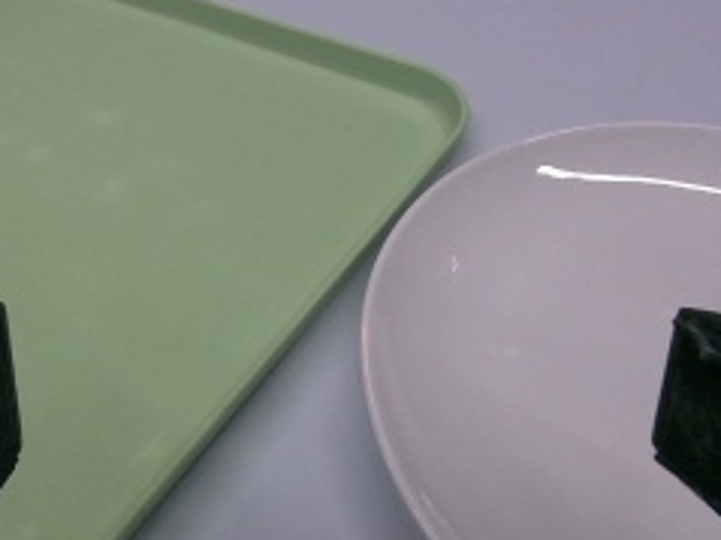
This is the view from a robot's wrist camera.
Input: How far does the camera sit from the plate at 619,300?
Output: approx. 0.220 m
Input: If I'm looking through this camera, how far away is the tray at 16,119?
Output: approx. 0.280 m
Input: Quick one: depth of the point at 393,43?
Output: approx. 0.327 m
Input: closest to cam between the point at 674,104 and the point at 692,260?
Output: the point at 692,260
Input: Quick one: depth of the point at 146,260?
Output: approx. 0.225 m
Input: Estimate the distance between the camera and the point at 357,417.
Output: approx. 0.191 m
